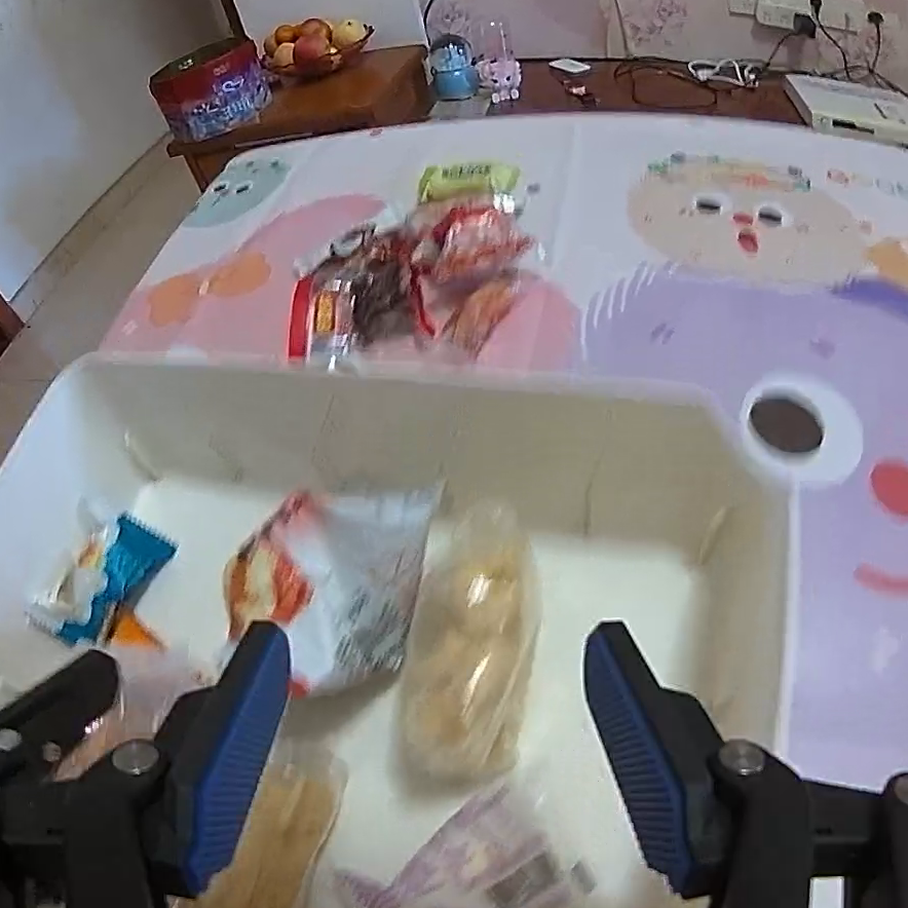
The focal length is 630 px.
(1) If you measured from the camera, would the blue packet at <105, 573> or the red-and-white packet at <341, 584> be closer?
Solution: The red-and-white packet, it seems.
(2) Looking at the red-and-white packet at <341, 584>, how wide is it (meters)?
Solution: It measures about 0.068 meters.
(3) When you look at this photo, can you tell me which of the two, the cartoon-print cloth or the white bin, is positioned farther away from the camera that took it?
Solution: Looks like the cartoon-print cloth.
